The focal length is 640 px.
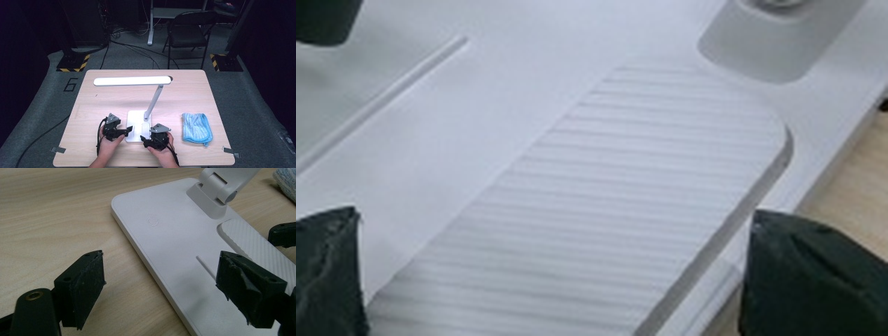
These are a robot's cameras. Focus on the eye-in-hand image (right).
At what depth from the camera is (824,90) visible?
14.0 cm

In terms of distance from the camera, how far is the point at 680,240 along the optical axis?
112mm

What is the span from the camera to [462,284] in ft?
0.34

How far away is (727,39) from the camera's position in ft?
0.46

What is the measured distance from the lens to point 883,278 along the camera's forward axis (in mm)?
75

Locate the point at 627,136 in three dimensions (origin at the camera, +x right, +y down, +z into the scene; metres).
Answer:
(0.006, -0.006, 0.127)

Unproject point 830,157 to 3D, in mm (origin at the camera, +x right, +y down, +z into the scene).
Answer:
(44, -2, 129)

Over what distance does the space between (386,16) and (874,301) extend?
13.0 centimetres

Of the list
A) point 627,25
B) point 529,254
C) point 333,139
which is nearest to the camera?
point 529,254

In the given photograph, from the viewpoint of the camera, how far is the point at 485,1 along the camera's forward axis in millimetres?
160

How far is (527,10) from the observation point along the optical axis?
0.514ft

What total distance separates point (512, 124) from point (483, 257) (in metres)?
0.03

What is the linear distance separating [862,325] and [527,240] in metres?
0.06

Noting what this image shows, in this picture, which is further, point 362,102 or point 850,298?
point 362,102

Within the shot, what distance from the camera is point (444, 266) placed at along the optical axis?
10.7 cm

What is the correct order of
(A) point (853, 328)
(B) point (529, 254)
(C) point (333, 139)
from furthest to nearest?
(C) point (333, 139) > (B) point (529, 254) > (A) point (853, 328)

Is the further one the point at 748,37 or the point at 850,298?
the point at 748,37

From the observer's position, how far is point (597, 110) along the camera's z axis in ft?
0.43

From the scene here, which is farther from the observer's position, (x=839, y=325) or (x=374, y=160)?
(x=374, y=160)

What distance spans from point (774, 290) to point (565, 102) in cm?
6.6

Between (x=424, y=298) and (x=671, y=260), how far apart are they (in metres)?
0.04

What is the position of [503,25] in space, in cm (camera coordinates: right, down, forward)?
(-2.2, -3.4, 15.3)
